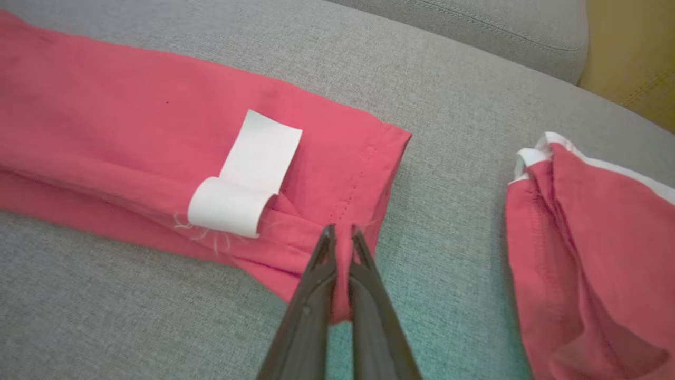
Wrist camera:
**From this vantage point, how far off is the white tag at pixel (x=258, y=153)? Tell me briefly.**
Close to 5 inches.

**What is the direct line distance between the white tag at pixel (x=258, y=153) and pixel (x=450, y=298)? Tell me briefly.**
Looks like 5 inches.

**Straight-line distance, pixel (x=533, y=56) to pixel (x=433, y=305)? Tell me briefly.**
Around 16 inches.

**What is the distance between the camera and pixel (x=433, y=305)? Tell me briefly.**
About 5 inches from the camera.

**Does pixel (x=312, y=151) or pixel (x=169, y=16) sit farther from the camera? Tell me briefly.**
It would be pixel (x=169, y=16).

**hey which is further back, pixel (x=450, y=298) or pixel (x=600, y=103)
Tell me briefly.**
Pixel (x=600, y=103) is further away.

